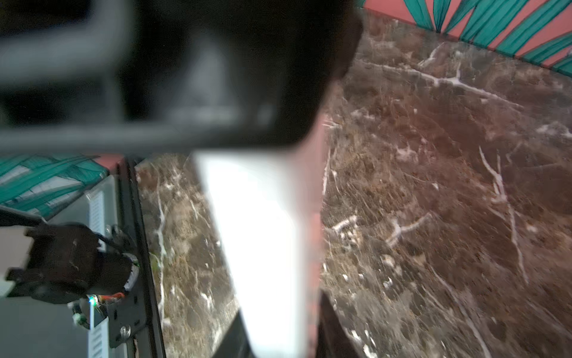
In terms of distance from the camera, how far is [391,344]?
0.226 metres

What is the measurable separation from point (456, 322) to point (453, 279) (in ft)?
0.139

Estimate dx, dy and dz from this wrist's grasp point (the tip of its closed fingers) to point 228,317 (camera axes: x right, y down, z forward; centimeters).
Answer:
(-7.9, 12.7, 19.5)

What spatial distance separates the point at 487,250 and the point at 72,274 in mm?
518

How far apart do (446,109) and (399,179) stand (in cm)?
14.6

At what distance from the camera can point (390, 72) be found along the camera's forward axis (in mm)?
399

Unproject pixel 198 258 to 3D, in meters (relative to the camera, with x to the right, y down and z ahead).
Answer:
(-0.146, 0.117, 0.345)

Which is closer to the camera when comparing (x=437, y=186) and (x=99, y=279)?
(x=437, y=186)

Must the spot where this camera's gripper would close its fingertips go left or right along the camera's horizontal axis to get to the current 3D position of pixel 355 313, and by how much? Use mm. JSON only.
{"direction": "right", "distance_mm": 90}

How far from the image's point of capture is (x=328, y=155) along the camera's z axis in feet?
1.175

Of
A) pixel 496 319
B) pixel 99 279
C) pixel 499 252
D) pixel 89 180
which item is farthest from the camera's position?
pixel 89 180

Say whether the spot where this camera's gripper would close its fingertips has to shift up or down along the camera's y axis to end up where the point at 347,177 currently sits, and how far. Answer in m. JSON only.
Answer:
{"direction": "up", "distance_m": 0.062}

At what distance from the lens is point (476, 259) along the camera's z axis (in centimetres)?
23.6

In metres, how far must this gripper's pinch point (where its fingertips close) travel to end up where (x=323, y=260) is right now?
0.205

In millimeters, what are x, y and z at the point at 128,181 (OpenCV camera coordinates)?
(-383, -10, 494)

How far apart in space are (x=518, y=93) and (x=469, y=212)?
20.9 centimetres

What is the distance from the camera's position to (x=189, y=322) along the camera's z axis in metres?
0.303

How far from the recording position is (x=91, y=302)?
367 millimetres

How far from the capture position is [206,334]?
0.288 meters

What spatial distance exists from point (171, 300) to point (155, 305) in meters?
0.033

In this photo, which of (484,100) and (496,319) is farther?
(484,100)

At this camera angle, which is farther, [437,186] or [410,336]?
[437,186]

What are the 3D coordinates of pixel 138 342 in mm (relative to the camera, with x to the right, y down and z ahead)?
(-228, 229, 313)

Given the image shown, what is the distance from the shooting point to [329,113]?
399mm

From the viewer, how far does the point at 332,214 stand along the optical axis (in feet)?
1.016

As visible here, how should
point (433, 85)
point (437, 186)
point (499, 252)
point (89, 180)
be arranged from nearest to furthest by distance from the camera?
point (499, 252), point (437, 186), point (433, 85), point (89, 180)

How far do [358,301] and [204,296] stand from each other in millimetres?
229
